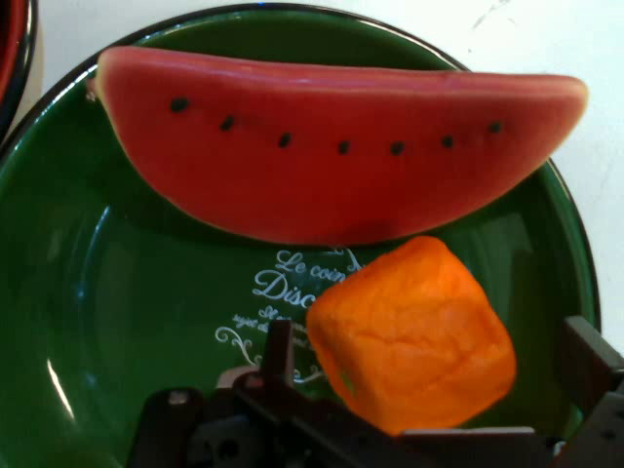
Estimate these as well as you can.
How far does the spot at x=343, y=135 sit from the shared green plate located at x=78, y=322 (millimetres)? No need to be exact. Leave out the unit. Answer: 120
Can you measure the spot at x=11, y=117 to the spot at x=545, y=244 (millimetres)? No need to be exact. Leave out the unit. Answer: 203
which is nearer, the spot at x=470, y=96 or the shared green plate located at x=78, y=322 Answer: spot at x=470, y=96
